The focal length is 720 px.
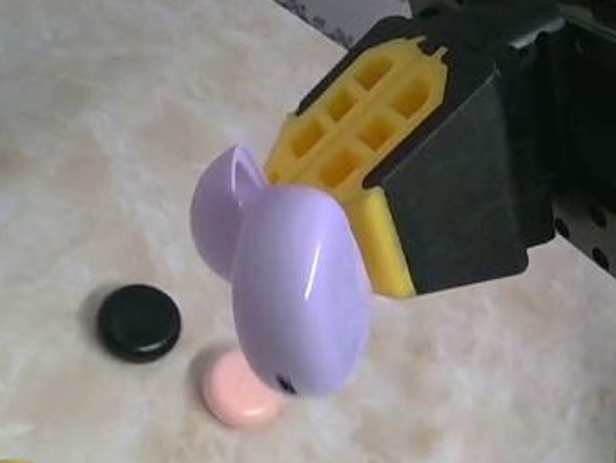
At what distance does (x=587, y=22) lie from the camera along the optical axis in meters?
0.158

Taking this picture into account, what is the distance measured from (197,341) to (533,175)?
1.006 feet

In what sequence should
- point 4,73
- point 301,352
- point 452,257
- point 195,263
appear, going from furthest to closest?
point 4,73 > point 195,263 > point 452,257 > point 301,352

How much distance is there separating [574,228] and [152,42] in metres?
0.473

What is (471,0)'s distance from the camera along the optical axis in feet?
0.600

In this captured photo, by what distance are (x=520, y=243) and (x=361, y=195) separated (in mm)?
49

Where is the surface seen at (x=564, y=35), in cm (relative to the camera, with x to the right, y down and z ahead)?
(5.8, -4.4, 15.9)

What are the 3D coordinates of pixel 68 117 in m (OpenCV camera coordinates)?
(-0.166, -0.079, 0.509)

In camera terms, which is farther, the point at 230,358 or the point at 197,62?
the point at 197,62

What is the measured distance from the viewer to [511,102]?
164 mm

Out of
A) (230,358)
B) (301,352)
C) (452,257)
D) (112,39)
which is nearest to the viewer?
(301,352)

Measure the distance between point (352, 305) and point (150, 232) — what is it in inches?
13.75

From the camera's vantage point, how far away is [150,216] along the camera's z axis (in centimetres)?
48.7

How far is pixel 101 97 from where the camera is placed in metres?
0.534

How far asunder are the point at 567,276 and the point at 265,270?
0.549 metres

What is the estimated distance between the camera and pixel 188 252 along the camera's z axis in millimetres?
482

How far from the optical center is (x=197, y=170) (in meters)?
0.528

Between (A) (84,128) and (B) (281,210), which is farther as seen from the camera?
(A) (84,128)

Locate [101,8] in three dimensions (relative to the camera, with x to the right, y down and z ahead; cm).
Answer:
(-16.7, -18.1, 58.9)

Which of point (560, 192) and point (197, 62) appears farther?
point (197, 62)

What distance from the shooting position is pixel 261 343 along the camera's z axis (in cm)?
13.9

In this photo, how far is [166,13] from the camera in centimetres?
62.0
